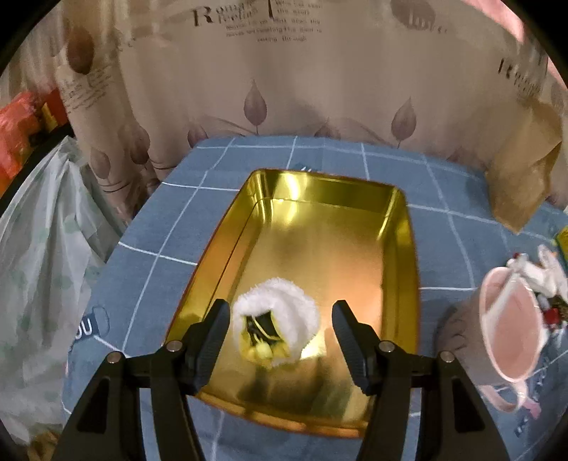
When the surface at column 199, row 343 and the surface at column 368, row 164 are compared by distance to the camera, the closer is the surface at column 199, row 343.
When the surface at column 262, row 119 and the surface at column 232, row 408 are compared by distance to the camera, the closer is the surface at column 232, row 408.
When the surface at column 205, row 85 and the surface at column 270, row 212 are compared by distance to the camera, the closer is the surface at column 270, row 212.
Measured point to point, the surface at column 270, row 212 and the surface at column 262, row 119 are 23.2 centimeters apart.
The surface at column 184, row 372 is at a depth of 6.4 centimeters.
